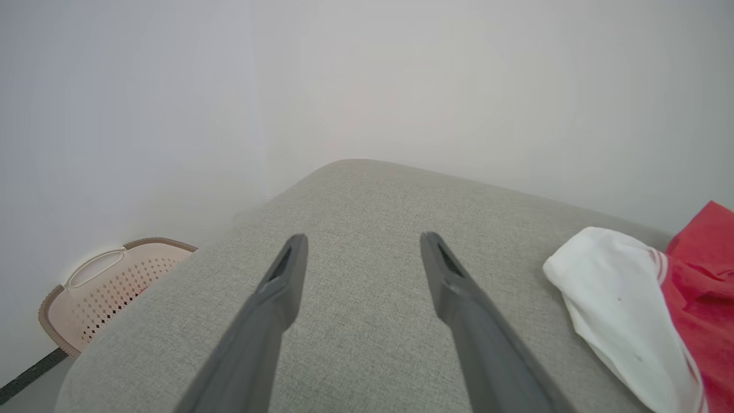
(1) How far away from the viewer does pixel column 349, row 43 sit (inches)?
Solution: 22.2 in.
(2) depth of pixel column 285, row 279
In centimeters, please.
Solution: 8.0 cm.
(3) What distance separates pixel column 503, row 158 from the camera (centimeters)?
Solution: 55.1 cm.
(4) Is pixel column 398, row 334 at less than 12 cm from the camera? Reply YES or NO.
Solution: NO.
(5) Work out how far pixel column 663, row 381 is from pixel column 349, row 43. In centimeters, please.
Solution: 63.2 cm.
